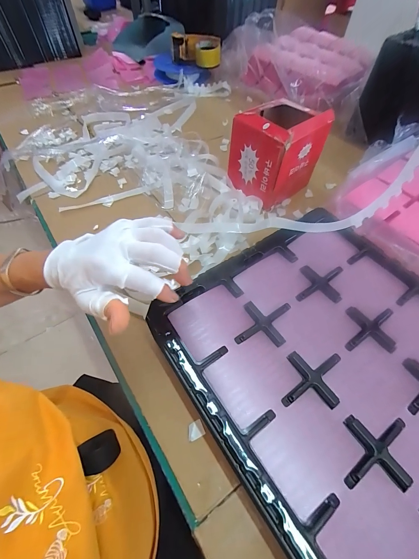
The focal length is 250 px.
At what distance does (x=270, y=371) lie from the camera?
0.942ft

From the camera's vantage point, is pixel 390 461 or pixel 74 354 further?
pixel 74 354

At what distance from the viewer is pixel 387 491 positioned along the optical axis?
23.0 centimetres

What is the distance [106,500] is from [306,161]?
0.609 meters

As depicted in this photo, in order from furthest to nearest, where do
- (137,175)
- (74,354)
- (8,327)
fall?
(8,327) > (74,354) > (137,175)

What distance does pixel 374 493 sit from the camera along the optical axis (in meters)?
0.229

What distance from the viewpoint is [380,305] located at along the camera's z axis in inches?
13.22

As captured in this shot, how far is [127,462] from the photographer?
1.076 feet

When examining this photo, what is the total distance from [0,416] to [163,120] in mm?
804

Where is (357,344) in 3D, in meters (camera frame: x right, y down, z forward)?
(0.179, 0.078, 0.306)

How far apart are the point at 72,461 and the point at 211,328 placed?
18.3 centimetres

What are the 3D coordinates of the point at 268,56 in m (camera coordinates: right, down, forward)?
(0.197, -0.740, 0.841)

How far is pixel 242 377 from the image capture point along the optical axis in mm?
284

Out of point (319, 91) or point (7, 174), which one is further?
point (319, 91)

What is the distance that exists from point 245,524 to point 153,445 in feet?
0.414

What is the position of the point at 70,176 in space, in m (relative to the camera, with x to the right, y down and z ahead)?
(-0.315, -0.233, 0.573)

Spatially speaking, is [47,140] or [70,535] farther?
[47,140]

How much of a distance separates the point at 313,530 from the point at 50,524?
0.206 metres

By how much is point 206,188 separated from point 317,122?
0.237m

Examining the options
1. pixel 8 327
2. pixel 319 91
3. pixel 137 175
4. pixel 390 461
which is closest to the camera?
pixel 390 461

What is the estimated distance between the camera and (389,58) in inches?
23.99

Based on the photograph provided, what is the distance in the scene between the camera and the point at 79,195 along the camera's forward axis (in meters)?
0.553

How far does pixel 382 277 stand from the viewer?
0.360m
